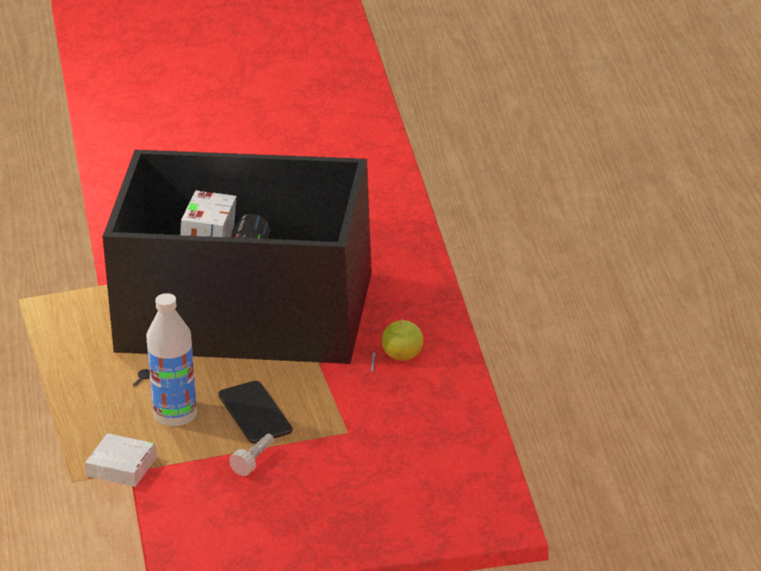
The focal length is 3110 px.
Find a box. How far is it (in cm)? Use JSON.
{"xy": [120, 460], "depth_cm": 465.2}
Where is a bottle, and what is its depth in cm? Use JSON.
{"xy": [171, 365], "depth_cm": 470.2}
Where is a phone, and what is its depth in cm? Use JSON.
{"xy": [254, 411], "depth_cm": 477.7}
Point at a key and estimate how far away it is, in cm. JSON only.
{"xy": [142, 376], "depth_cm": 487.1}
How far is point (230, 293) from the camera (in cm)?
484.1
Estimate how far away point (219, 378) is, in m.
4.87
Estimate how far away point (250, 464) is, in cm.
463.6
